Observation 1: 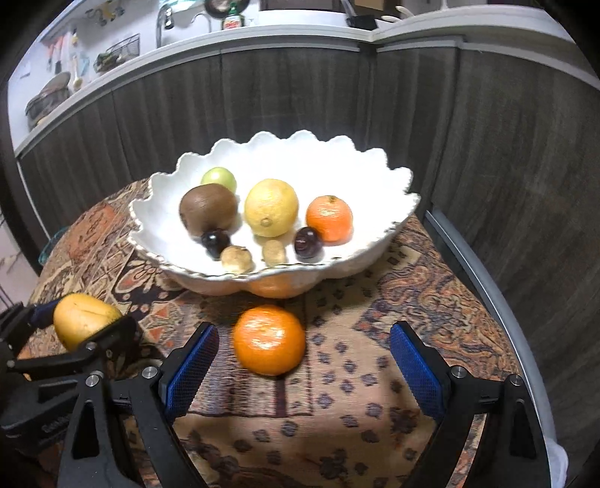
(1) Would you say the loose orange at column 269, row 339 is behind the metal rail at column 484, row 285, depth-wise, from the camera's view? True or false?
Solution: false
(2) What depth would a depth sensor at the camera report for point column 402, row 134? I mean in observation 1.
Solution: 44.2 centimetres
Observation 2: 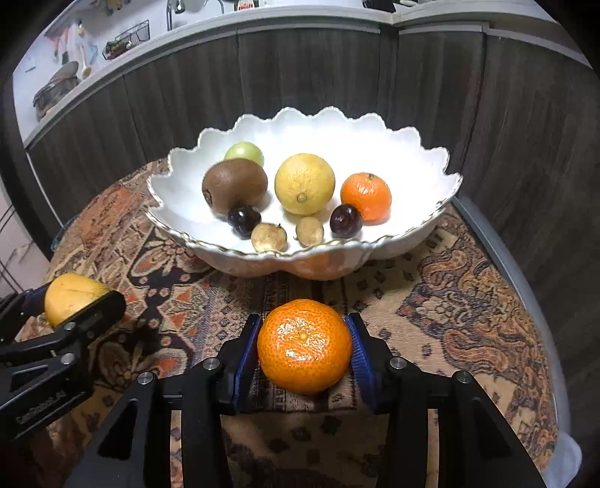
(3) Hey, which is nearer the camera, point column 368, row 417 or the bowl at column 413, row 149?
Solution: point column 368, row 417
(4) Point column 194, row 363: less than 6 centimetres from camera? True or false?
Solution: false
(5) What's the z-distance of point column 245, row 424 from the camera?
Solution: 10.3 centimetres
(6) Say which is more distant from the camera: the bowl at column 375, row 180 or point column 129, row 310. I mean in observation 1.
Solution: the bowl at column 375, row 180
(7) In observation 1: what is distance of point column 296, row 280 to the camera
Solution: 12.4 centimetres
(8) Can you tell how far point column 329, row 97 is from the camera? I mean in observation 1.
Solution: 55.8 centimetres
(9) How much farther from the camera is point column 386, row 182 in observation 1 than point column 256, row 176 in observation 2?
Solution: 3.1 centimetres
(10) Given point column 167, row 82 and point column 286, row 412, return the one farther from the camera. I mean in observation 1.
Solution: point column 167, row 82
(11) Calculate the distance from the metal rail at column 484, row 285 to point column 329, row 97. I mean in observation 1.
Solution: 62.3 centimetres
